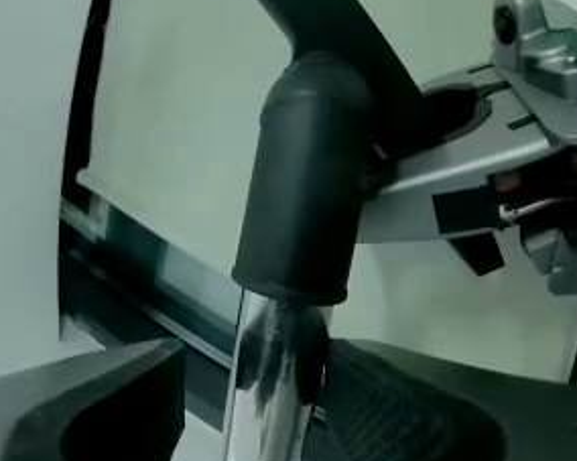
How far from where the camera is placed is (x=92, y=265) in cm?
57.6

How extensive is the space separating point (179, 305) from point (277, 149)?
560 mm

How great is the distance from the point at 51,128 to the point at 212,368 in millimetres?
425

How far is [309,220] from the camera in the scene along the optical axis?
0.090 metres

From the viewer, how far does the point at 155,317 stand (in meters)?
0.532

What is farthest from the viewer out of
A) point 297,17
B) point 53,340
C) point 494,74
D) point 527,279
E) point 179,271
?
point 179,271

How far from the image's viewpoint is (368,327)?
217 millimetres

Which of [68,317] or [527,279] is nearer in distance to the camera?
[527,279]

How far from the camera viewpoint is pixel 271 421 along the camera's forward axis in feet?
0.304

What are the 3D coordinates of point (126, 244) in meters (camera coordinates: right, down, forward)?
(-0.352, 0.037, 0.618)

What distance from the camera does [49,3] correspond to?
0.622 ft

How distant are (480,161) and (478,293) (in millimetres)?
132

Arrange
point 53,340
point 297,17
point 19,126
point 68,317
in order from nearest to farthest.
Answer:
point 297,17
point 19,126
point 53,340
point 68,317

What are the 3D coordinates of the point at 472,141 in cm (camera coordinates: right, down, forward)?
(6.4, -2.9, 9.6)

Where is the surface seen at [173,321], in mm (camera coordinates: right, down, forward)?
(-209, 174, 540)

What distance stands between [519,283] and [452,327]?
0.053 metres

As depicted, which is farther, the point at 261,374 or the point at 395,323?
the point at 395,323

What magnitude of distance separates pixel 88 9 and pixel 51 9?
42 mm

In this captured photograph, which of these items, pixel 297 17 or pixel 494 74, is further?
pixel 494 74

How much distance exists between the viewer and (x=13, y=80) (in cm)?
19.9

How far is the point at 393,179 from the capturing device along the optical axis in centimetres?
10.6

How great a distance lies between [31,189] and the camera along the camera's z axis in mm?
272

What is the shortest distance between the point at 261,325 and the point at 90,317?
548 millimetres
